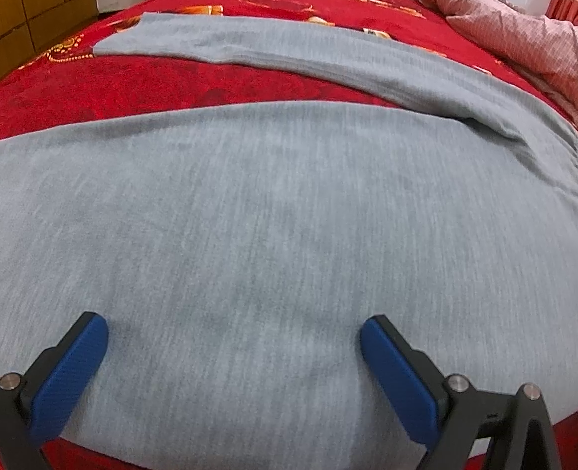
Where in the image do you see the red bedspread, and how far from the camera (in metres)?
(13, 98), 0.175 metres

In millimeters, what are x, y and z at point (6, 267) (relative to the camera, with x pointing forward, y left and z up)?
(91, 123, -16)

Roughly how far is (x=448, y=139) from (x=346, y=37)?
0.614ft

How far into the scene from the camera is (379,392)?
92 mm

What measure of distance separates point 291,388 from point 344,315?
0.102ft

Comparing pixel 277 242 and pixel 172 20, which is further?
pixel 172 20

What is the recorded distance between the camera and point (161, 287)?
0.101 m

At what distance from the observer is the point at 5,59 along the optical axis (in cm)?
88.1

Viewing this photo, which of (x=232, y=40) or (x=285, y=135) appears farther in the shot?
(x=232, y=40)

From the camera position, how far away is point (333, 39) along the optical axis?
0.266 meters

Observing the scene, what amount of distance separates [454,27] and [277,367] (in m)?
1.040

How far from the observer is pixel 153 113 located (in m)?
0.143

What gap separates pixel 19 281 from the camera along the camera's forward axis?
9.0cm

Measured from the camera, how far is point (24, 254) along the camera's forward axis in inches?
3.78

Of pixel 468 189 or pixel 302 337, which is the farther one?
pixel 468 189

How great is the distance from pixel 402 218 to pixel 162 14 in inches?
15.08

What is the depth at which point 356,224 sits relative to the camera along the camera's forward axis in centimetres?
12.6

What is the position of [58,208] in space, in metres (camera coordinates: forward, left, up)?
(0.110, 0.104, 0.012)
